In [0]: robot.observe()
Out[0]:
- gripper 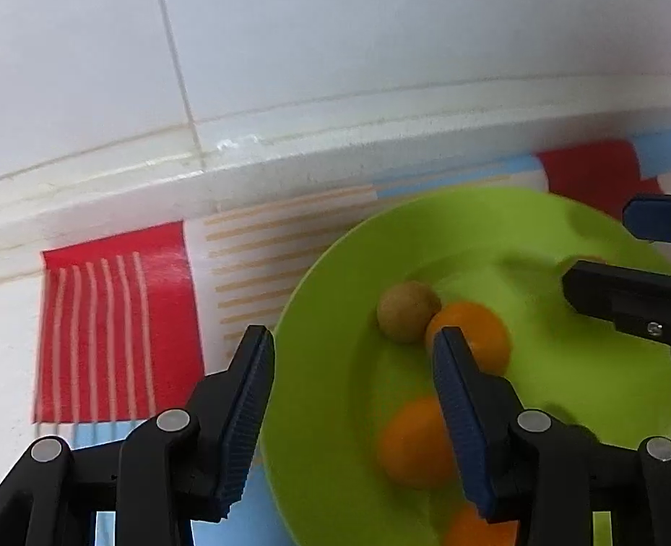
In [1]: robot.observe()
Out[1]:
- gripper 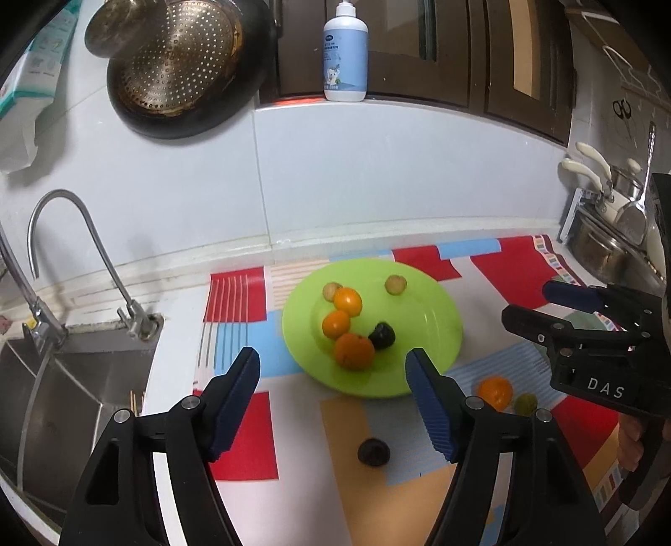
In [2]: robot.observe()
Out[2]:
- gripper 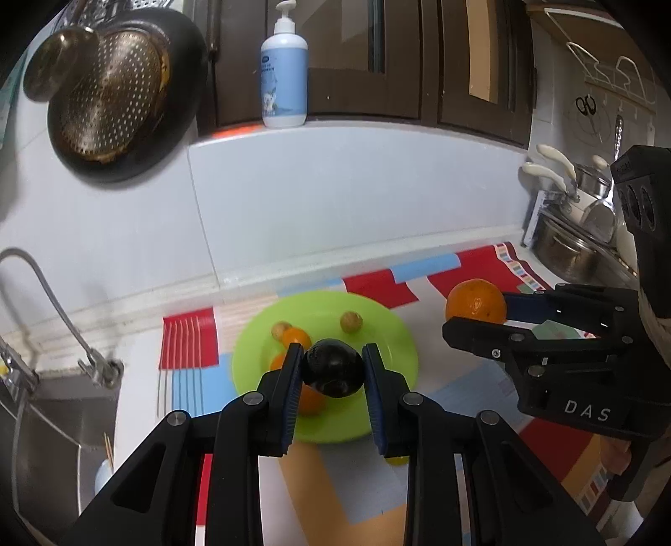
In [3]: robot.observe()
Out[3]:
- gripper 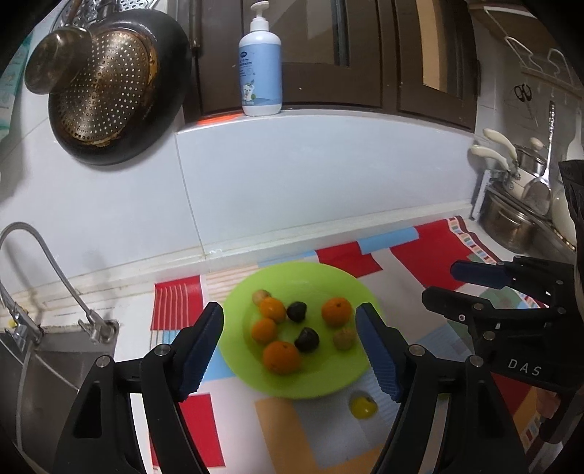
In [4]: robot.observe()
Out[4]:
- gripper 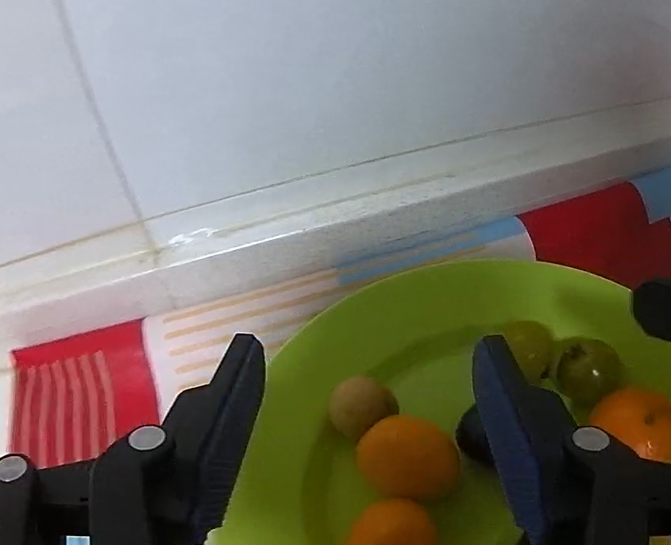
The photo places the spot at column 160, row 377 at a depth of 220mm.
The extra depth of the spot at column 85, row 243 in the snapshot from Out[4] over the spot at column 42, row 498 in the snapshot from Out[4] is 148mm.
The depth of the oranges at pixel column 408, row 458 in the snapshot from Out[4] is 158mm.
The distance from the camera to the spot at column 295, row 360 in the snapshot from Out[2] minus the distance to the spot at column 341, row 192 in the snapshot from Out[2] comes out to -238mm.
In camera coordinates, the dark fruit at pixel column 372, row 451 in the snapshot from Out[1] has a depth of 177mm.
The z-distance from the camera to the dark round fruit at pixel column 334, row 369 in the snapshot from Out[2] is 99mm.
